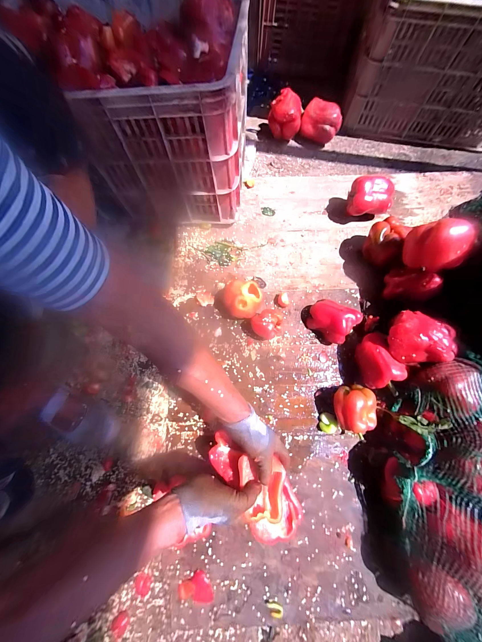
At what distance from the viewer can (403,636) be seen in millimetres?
396

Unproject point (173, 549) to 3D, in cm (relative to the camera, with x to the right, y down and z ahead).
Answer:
(-12.9, 43.7, 42.7)

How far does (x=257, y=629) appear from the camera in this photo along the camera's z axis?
0.407 metres

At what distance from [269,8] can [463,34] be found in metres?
0.580

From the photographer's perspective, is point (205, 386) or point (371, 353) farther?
point (371, 353)

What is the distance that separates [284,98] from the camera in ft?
2.270

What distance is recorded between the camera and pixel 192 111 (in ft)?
1.266

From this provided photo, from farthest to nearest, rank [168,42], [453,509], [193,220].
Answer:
1. [193,220]
2. [168,42]
3. [453,509]

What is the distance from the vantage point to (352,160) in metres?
0.754

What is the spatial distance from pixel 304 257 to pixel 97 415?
640 mm

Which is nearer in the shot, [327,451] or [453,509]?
[453,509]

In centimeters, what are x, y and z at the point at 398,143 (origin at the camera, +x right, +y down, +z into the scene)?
(55.6, -62.6, 79.0)

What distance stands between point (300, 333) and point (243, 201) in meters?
0.426

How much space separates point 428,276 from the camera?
1.534 feet

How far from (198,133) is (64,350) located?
0.551 metres

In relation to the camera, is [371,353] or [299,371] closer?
[371,353]

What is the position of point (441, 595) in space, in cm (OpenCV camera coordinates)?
(29.8, 40.8, 33.3)

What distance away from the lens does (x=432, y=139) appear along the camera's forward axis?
76.9 cm

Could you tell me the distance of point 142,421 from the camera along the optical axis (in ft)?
1.672

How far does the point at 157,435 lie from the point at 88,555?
0.776 feet

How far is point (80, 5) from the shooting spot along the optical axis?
1.606 feet

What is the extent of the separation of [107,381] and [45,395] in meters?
0.114

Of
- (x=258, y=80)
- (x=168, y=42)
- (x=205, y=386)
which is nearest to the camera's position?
(x=205, y=386)
